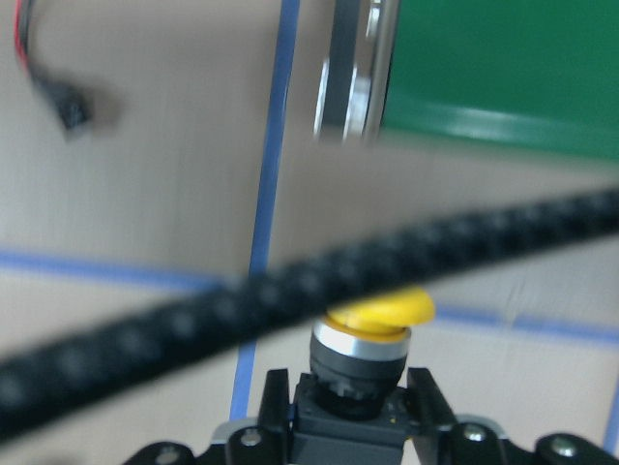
which nearer the surface at (217, 343) vs the surface at (1, 334) ... the surface at (217, 343)
distance from camera to the surface at (310, 253) ... 10.4 inches
sensor-to-surface at (208, 201) distance ... 10.2 inches
depth of the surface at (529, 377) ... 11.0 inches
the surface at (151, 307) camera depth ... 10.5 inches
the surface at (14, 132) depth ... 9.9 inches
